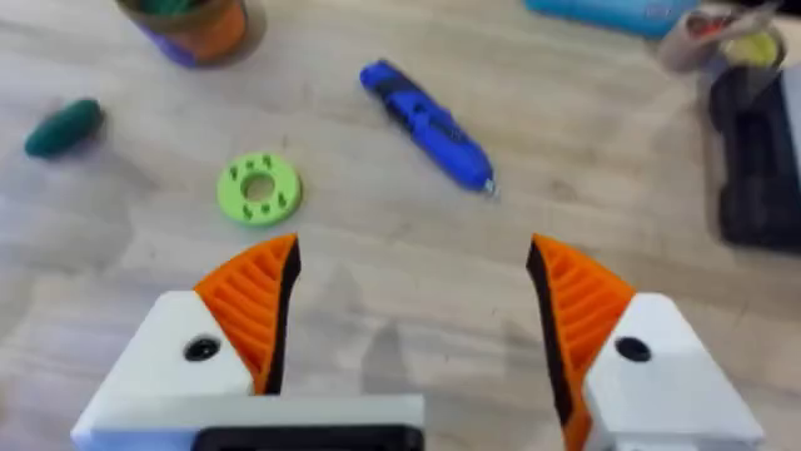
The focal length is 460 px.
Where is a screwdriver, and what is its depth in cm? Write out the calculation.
Location: (426, 125)
Endpoints: (371, 63), (492, 191)
Size in pixels = √((492 - 371)² + (191 - 63)²) = 176 px
Real size ≈ 21.3 cm
Depth = focal length × real size / size in pixels = 460 × 21.3 / 176 = 55.7 cm
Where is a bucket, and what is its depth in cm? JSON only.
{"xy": [189, 25], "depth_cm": 50.3}
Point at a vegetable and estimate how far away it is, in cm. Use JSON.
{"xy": [63, 128], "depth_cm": 51.4}
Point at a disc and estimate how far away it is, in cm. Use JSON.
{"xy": [260, 188], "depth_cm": 52.8}
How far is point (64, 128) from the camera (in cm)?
51.4
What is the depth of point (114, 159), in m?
0.537
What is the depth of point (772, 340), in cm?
50.6
